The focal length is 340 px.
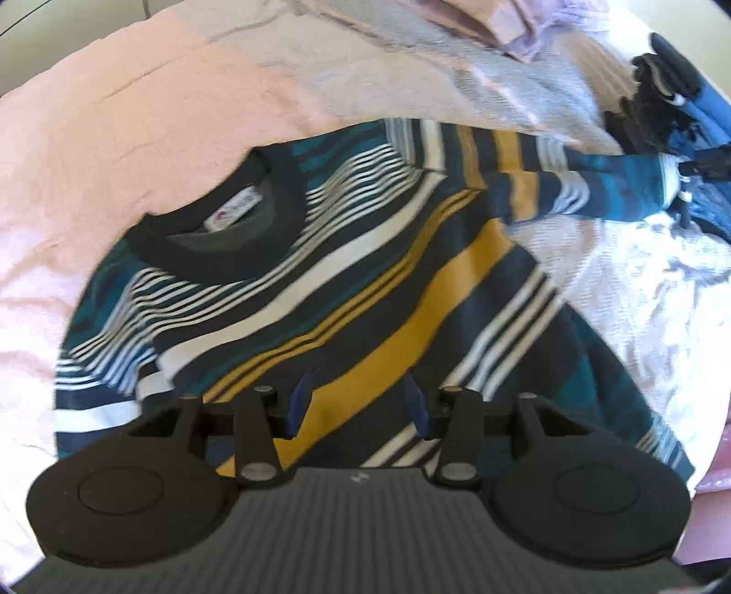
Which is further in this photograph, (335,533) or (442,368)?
(442,368)

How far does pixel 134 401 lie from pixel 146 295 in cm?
8.3

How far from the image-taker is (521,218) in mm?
293

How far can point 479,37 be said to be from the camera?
0.463 metres

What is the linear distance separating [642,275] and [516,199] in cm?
18.2

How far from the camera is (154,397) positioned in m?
0.199

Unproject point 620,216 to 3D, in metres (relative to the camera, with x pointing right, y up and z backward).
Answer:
(0.302, 0.103, -0.313)

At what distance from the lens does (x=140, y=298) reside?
22.4 centimetres

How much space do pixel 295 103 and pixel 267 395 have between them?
1.185ft

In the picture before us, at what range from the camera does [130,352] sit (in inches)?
8.17

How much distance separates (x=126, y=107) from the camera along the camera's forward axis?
32.4 cm

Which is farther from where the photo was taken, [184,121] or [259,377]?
[184,121]

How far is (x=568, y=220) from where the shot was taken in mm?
309

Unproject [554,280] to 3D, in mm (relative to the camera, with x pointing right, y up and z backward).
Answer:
(169, 20, -273)

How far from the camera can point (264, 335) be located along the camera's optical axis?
228 millimetres

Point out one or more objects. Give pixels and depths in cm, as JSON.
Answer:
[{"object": "pink bedspread", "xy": [137, 114], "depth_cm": 31.9}, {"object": "striped sweater", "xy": [320, 283], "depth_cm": 25.2}]

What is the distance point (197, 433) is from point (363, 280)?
188mm
